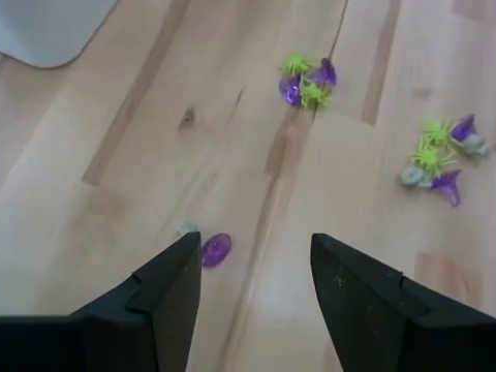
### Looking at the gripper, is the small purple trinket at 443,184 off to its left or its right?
right

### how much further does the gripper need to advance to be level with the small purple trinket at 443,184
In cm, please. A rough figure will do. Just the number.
12

